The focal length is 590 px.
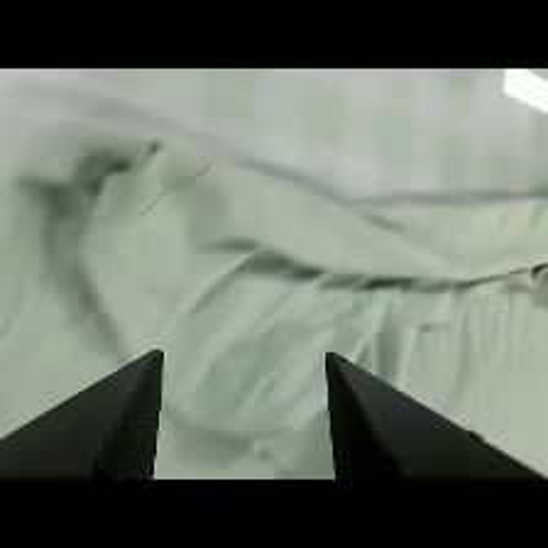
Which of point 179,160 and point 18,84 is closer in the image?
point 18,84

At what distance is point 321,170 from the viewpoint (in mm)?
386

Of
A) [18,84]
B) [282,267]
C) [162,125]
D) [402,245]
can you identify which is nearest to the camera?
[18,84]

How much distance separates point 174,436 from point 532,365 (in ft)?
1.345

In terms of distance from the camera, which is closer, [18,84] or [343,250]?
[18,84]

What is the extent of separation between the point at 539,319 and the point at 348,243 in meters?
0.292

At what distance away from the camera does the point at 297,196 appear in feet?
1.230

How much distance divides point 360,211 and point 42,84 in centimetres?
22.7

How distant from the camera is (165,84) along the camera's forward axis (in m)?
0.308

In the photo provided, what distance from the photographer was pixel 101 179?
293 mm

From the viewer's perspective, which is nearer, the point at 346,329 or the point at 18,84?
the point at 18,84

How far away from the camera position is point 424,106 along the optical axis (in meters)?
0.447

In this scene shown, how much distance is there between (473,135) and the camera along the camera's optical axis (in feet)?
1.613

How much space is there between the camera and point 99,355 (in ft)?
0.988

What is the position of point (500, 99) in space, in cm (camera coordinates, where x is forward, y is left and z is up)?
(51.2, -21.3, 16.1)

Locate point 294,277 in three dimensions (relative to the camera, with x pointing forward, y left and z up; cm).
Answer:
(37.9, -2.5, 0.4)

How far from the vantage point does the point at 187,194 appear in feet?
1.064

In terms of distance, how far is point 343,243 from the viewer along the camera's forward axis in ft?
1.328

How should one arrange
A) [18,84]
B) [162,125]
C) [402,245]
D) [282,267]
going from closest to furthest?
[18,84], [162,125], [282,267], [402,245]

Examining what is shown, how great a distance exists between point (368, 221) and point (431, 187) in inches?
3.11

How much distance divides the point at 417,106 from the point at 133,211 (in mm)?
249

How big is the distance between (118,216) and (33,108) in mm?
64

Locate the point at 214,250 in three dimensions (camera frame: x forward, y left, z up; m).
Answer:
(0.339, 0.024, 0.019)
